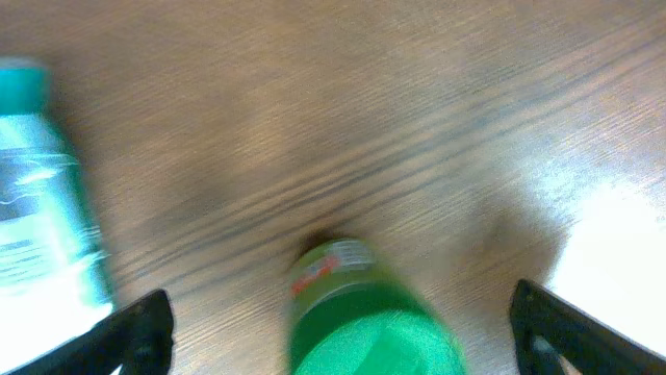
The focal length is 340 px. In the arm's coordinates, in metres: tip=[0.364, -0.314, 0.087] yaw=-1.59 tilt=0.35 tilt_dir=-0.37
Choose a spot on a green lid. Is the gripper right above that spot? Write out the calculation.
Green lid: pixel (24, 74)
Spot straight below the gripper: (311, 227)
Offset right in the picture: about -0.130 m
Offset up in the picture: about 0.076 m
Picture right, in the arm's axes = (cos(yaw), sin(yaw)) = (cos(-1.59), sin(-1.59)) = (-0.019, -1.000)
Picture up, in the arm's axes = (-sin(yaw), cos(yaw)) = (1.000, -0.019)
Move = offset right * picture right + offset up * picture up = -0.130 * (-0.019, -1.000) + 0.076 * (1.000, -0.019) = (0.078, 0.129) m
Target = tip + move = (0.364, -0.314) + (0.078, 0.129) = (0.442, -0.185) m
Length of the move = sqrt(0.078^2 + 0.129^2) = 0.151 m
Lined up (within 0.02 m)? 0.151 >= 0.02, so no
